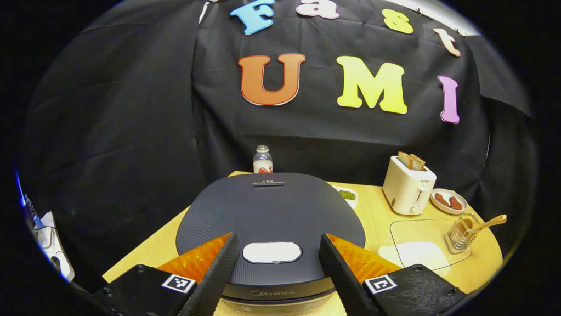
Estimate depth: the pale oval button. (in cm) Roughly is fine. Answer in a sentence. Don't guess: give "missing" if it isn't shown. It's roughly 14 centimeters from the lens.
Give the pixel coordinates of a toaster. Don't guess: give "missing" if it isn't shown. x=408, y=185
What's the length of the vector from pixel x=262, y=55 to the rice cooker at x=269, y=216 in cm? Roughly is fine. Tell me briefly. Don't guess: give "missing" if it isn't shown. Just about 84 centimeters.
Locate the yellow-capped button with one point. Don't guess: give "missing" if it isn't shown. missing
